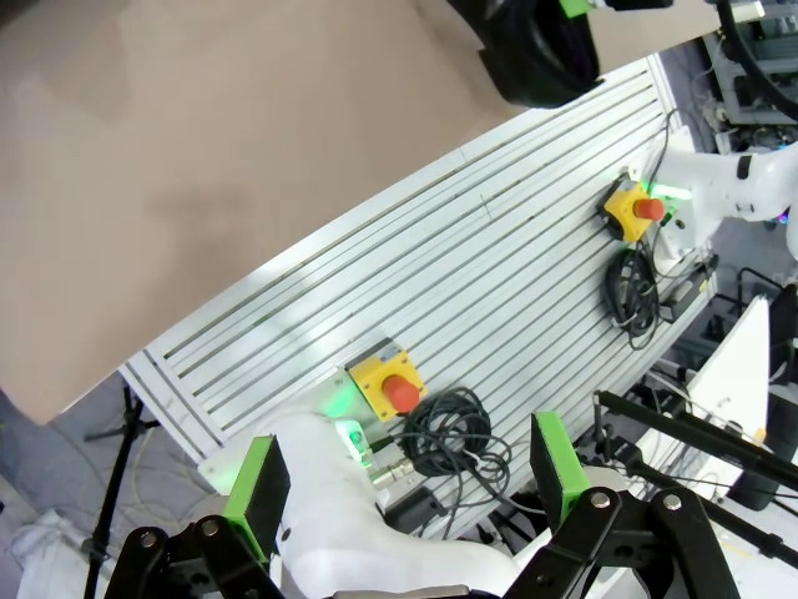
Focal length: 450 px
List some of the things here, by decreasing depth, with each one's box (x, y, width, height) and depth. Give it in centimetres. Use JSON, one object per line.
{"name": "black coiled cable", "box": [602, 243, 58, 108], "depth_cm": 75.2}
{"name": "black coiled cable", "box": [397, 387, 145, 152], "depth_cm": 65.6}
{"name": "black tripod", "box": [82, 383, 78, 216], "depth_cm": 45.0}

